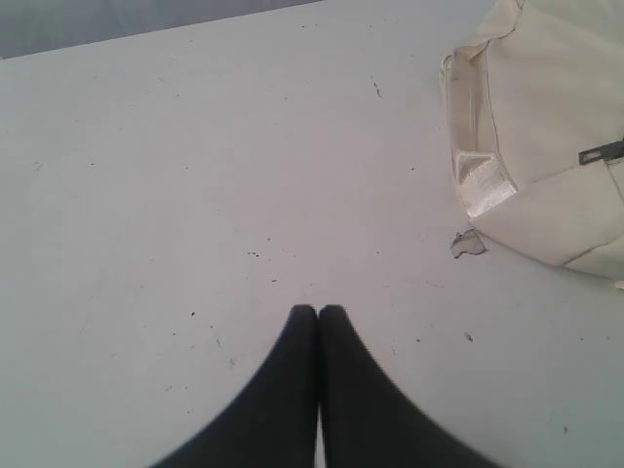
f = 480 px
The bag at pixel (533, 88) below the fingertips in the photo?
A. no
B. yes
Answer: A
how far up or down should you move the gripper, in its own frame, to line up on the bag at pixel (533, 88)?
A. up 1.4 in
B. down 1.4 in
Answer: A
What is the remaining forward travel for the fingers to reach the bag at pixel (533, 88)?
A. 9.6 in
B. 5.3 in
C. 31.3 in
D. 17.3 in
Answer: A
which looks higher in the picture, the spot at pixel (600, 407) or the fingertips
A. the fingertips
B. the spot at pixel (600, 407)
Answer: A
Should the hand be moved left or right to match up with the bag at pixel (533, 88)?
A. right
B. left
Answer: A
